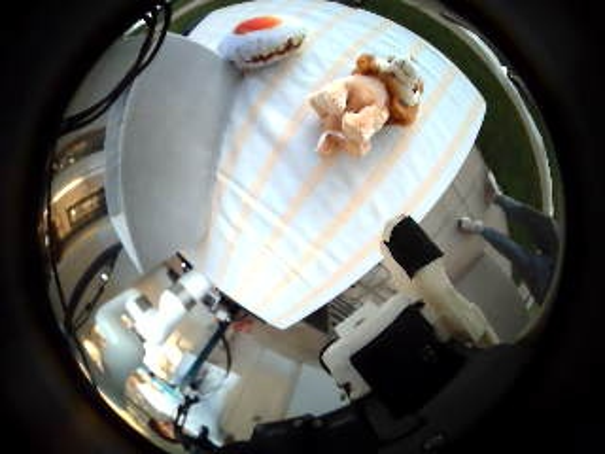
point 303,180 or point 242,246 nearer to camera
Between point 303,180 and point 242,246, the one closer to the camera is point 303,180.
How far away from the viewer does point 182,139 sit in mm?
Relative to the camera, point 182,139 sits at a depth of 133 mm.
How far is point 303,180 away from point 403,133 in mm?
Measured in 3D, the distance from point 303,180 to point 403,133 is 150 mm.
Camera-to-point 380,108 range in mm?
Along the camera's viewing axis, point 380,108 is 97 mm out.
